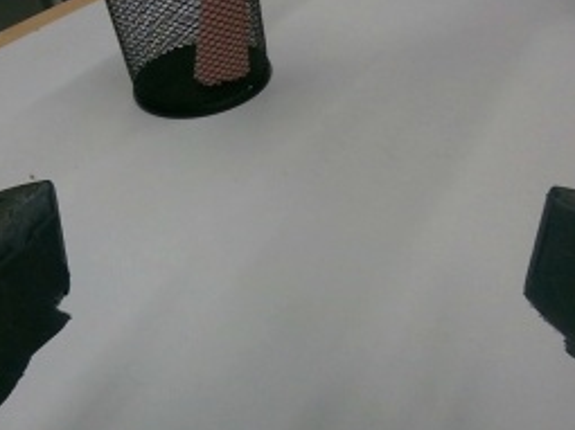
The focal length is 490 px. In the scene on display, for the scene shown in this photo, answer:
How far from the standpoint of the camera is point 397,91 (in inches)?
10.41

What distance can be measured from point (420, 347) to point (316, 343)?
0.104 feet

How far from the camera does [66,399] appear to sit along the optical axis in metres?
0.149

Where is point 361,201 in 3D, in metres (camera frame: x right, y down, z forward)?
(0.030, -0.005, 0.203)

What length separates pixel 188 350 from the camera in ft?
0.520

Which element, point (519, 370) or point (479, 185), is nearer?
point (519, 370)

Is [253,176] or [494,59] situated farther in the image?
[494,59]

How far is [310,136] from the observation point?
241mm

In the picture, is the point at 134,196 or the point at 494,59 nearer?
the point at 134,196

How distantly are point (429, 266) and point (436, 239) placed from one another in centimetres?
1.4

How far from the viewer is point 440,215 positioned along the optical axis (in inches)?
7.57

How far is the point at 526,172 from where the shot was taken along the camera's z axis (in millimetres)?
206

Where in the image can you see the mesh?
(224, 14)

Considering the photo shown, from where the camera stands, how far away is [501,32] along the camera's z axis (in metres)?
0.302

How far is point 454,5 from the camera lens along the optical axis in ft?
1.109

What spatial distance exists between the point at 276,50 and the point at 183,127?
95 millimetres

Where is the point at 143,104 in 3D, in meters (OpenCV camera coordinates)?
(-0.083, -0.063, 0.277)

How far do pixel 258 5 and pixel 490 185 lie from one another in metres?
0.150
